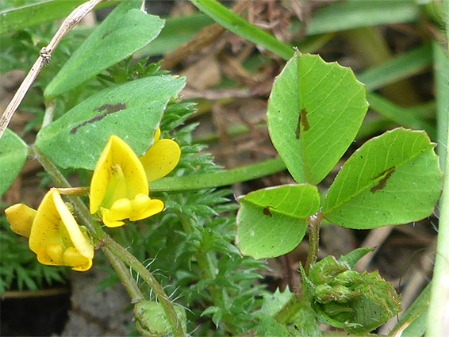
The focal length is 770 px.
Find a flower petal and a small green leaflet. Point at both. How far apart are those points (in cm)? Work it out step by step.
Flower petal: pixel (107, 171), depth ≈ 5.8 cm
Small green leaflet: pixel (109, 120), depth ≈ 6.5 cm
Offset in the image plane ≈ 0.4 cm
Depth offset = 6.5 - 5.8 = 0.7 cm
Distance = √(offset in the image plane² + depth offset²) = √(0.4² + 0.7²) = 0.8 cm
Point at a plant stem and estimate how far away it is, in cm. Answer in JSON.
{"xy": [65, 185], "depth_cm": 7.0}
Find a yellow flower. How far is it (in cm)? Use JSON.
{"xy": [121, 186], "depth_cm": 6.0}
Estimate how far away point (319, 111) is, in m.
0.063
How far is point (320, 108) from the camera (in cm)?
6.3
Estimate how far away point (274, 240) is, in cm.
6.1
